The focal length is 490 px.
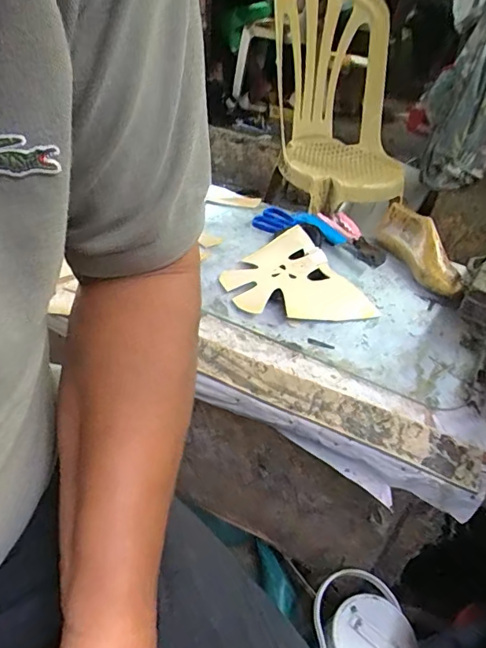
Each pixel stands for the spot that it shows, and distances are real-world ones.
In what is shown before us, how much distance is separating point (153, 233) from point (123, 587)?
194 mm

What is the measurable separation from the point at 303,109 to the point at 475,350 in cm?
105.7

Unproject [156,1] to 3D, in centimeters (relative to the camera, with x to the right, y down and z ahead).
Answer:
(-3.9, -14.5, 21.8)

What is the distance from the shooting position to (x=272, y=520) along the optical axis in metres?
0.76

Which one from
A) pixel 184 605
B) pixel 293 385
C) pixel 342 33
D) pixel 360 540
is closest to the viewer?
pixel 184 605

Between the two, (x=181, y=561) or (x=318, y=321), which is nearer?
(x=181, y=561)

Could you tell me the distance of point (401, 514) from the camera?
59.4cm

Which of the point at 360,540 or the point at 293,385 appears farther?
the point at 360,540

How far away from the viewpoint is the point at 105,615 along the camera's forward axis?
0.811ft

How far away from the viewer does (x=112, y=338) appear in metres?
0.30

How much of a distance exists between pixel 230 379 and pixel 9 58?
18.78 inches

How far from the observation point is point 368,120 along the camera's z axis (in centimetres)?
145.7

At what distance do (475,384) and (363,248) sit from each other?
0.32 meters

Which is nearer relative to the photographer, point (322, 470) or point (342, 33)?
point (322, 470)

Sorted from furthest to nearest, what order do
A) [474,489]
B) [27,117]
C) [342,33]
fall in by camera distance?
[342,33] → [474,489] → [27,117]

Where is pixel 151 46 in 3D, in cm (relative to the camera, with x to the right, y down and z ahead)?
(-4.2, -12.9, 22.5)

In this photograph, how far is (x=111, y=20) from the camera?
0.20 meters

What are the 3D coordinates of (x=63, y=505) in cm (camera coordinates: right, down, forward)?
(-10.9, 11.0, 29.4)

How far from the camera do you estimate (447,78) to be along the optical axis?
4.757 ft

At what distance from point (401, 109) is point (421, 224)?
6.829ft

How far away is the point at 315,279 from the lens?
0.77m

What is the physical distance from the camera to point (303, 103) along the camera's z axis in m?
1.49

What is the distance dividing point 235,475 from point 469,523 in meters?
0.34
